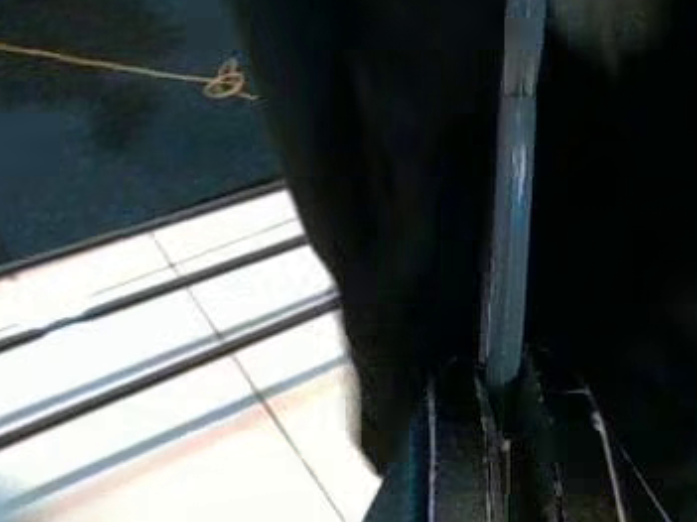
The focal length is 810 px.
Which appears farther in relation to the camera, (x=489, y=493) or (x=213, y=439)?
(x=213, y=439)

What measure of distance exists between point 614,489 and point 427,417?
2.0cm

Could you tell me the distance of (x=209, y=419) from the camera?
0.98 meters

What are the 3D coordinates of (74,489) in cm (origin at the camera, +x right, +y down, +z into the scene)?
(-29.6, 25.0, 90.9)

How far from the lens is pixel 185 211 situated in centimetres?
118.0

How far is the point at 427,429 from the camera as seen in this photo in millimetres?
82

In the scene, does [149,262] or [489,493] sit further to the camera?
[149,262]

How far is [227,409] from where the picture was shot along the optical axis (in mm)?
993

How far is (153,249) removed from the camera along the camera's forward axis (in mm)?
1133

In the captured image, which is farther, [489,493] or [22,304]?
[22,304]

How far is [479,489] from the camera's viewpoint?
7.4 cm

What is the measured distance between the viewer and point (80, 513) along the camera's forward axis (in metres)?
0.89

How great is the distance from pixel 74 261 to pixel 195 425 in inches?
11.60

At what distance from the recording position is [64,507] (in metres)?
0.90

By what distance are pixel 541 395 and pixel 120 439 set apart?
0.93 meters

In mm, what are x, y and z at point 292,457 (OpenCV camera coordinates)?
(-65, 233, 960)
